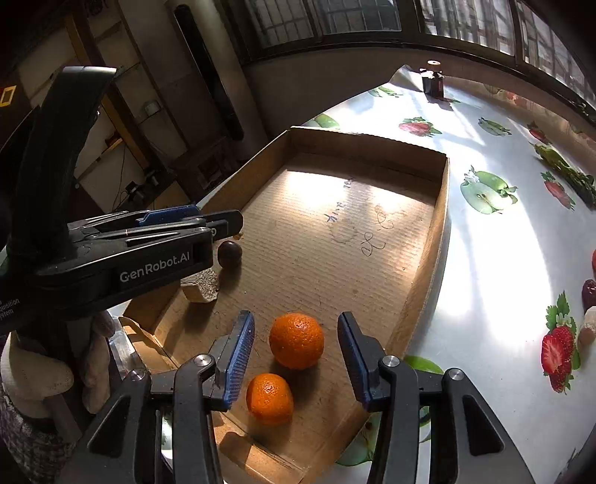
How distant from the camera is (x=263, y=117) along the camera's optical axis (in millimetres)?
1773

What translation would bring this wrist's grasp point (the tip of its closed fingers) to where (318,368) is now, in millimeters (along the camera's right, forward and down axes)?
(15, 10, 37)

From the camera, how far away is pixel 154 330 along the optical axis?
0.619 feet

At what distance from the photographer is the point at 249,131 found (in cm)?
165.5

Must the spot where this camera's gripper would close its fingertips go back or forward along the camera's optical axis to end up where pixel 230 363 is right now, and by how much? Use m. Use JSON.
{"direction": "back", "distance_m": 0.052}

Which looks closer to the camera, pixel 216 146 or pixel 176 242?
pixel 176 242

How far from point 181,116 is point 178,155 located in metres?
0.34

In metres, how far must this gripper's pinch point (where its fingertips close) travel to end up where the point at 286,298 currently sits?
0.05

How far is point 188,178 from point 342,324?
1.43 m

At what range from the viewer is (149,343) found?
159mm

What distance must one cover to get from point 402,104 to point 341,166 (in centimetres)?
29.7

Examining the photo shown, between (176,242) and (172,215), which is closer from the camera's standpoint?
(176,242)

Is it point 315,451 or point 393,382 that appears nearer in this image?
point 393,382

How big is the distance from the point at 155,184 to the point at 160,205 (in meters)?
0.20

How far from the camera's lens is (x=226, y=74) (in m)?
1.24

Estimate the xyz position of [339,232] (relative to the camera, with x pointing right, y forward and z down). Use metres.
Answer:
(0.040, 0.197, -0.022)

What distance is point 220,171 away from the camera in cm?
157.4

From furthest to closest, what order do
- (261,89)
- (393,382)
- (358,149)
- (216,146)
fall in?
(261,89)
(216,146)
(358,149)
(393,382)

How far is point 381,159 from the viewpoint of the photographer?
228mm

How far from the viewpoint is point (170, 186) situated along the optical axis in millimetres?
1395

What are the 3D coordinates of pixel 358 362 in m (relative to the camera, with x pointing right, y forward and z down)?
(0.024, 0.078, 0.040)

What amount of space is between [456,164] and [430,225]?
13.1 cm

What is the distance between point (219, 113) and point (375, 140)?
70.86 inches

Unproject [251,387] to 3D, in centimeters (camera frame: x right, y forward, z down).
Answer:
(-2.5, 11.6, 7.6)

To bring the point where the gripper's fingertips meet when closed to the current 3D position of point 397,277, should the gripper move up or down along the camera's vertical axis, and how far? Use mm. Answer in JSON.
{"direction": "up", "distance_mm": 21}

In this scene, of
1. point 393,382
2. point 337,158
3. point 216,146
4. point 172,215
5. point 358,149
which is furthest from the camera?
point 216,146

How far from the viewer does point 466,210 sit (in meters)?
0.18
